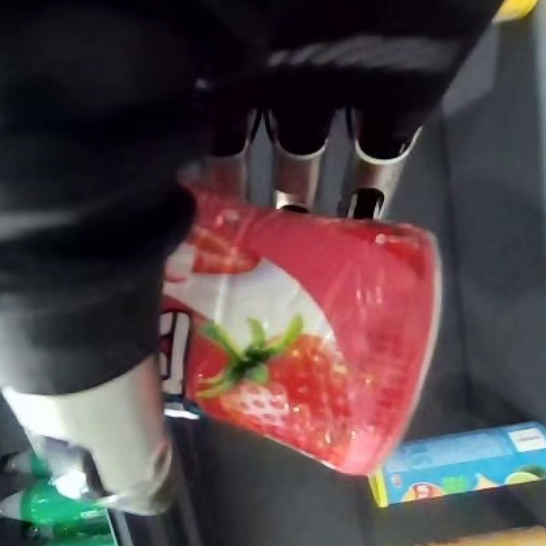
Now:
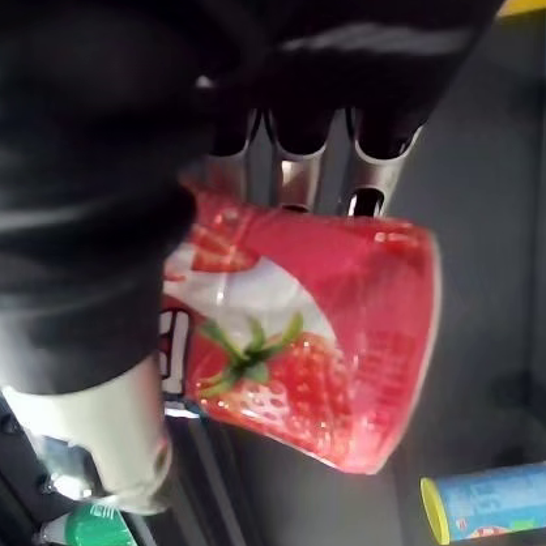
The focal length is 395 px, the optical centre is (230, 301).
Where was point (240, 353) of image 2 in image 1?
moved
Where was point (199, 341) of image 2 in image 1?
moved
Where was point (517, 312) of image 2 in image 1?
[450, 315]
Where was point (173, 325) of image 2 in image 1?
moved
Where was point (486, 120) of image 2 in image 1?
hidden
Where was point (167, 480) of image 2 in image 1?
on the gripper
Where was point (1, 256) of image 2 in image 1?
on the gripper
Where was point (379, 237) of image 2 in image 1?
on the gripper
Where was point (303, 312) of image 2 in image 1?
moved
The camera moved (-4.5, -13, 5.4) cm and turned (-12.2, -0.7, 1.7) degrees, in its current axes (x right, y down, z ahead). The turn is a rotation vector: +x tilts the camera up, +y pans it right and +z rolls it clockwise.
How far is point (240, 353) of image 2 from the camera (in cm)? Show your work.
Match in image 1: it moved, so can't triangulate
Depth by eye ~ 9.2 cm
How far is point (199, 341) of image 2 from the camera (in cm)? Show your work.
Match in image 1: it moved, so can't triangulate
Depth by eye ~ 9.4 cm
